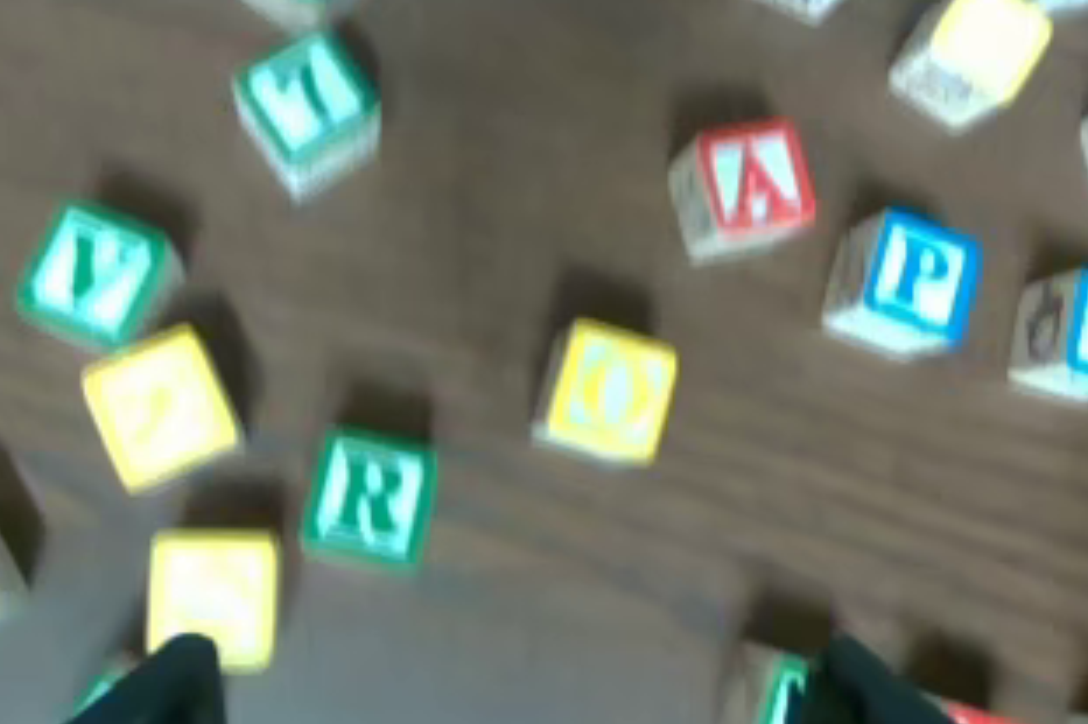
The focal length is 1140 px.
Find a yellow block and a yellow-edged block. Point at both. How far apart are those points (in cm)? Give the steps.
Yellow block: at (155, 389), depth ~ 28.4 cm
Yellow-edged block: at (606, 403), depth ~ 30.0 cm
Gap across the image ~ 11.4 cm
Depth gap = 30.0 - 28.4 = 1.6 cm
Distance = sqrt(gap across the image**2 + depth gap**2) = sqrt(11.4**2 + 1.6**2) = 11.5 cm
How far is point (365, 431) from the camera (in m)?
0.32
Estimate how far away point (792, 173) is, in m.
0.32
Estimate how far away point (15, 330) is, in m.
0.31
